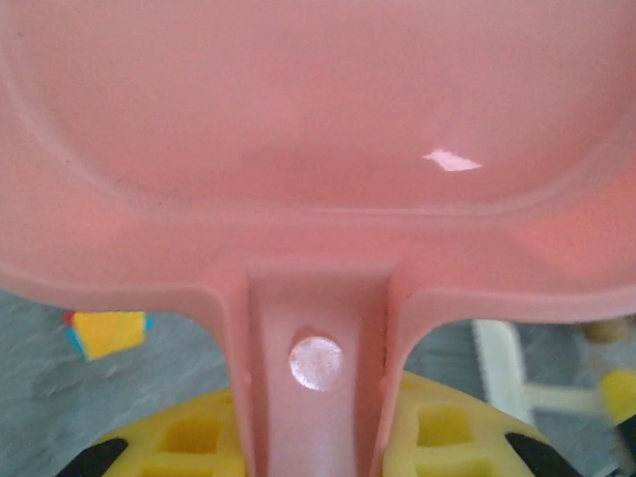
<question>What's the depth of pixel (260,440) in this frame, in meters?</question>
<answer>approx. 0.068 meters</answer>
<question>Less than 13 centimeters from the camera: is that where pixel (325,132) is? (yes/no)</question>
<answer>yes</answer>
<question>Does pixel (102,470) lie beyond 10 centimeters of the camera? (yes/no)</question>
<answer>no</answer>
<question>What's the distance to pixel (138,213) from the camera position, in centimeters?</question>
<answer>approx. 8.0 centimeters</answer>
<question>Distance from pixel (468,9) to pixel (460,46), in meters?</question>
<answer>approx. 0.006 meters</answer>
